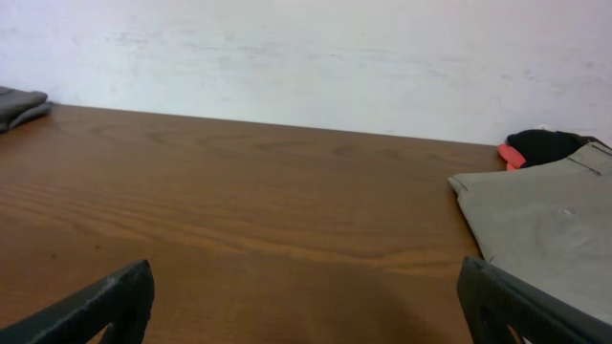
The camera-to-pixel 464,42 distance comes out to 500 mm.
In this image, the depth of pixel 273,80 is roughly 561 mm.
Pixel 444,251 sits 342 mm from the camera.
